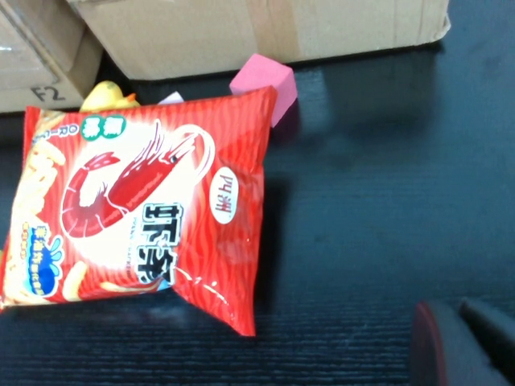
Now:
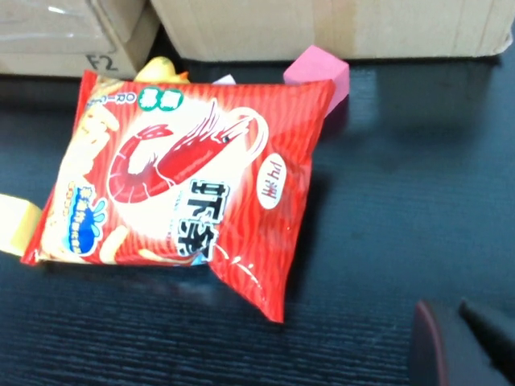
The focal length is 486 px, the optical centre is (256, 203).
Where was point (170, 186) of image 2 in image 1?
[123, 215]
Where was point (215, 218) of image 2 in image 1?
[172, 240]
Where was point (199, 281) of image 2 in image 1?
[169, 304]
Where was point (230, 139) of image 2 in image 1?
[178, 158]
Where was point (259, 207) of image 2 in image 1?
[215, 223]
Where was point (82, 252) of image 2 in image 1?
[45, 293]
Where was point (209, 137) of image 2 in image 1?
[157, 159]
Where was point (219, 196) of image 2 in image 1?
[173, 218]
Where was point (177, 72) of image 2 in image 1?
[124, 95]
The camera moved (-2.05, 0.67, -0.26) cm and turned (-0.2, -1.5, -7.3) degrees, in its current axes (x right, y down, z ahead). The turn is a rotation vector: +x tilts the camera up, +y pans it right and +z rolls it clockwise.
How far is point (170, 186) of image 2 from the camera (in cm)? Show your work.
In image 1: (123, 215)
Lens distortion: small
Without the rotation = (123, 215) rotated by (0.2, 1.5, 7.3) degrees = (136, 197)
Disparity in x = 136 - 170 = -34 px
Pixels from centre = 136 - 256 = -120 px
Depth = (focal length * move right - pixels from centre * move ahead) / disparity = (486 * (-2.05) - (-120) * (-0.26)) / (-34) = (-996.3 - 31.2) / (-34) = -1027.5 / (-34) = 30.2 cm
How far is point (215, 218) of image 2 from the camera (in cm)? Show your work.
In image 1: (172, 240)
Lens distortion: small
Without the rotation = (172, 240) rotated by (0.2, 1.5, 7.3) degrees = (181, 228)
Disparity in x = 181 - 215 = -34 px
Pixels from centre = 181 - 256 = -75 px
Depth = (focal length * move right - pixels from centre * move ahead) / disparity = (486 * (-2.05) - (-75) * (-0.26)) / (-34) = (-996.3 - 19.5) / (-34) = -1015.8 / (-34) = 29.9 cm
